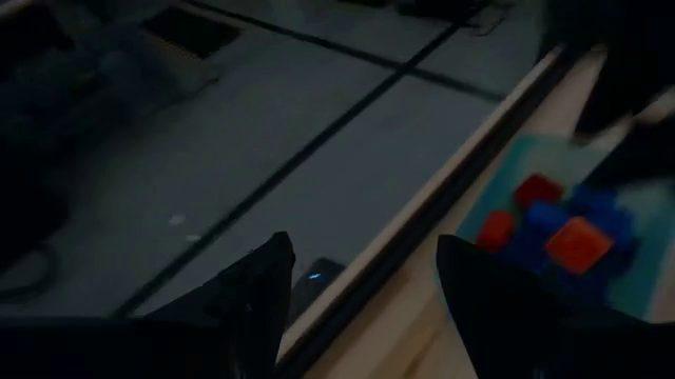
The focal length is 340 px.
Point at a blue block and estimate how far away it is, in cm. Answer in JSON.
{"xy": [546, 217], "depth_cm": 29.6}
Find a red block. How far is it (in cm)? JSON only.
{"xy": [498, 227], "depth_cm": 30.3}
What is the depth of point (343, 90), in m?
2.006
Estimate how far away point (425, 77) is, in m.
1.895
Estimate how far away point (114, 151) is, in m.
2.150
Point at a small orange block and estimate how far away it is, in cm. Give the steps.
Location: (577, 246)
Endpoints: (559, 265), (596, 227)
Span in the image = sqrt((596 - 559)**2 + (265 - 227)**2) = 53 px
Physical span ~ 4.0 cm
Depth = focal length * physical span / span in the image = 340 * 4.0 / 53 = 25.7 cm
